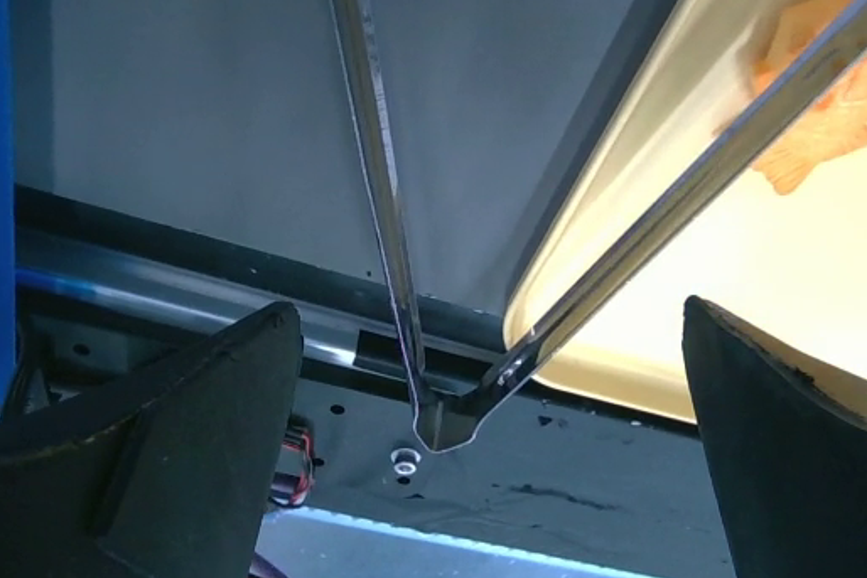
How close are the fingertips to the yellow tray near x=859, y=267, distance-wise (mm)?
156 mm

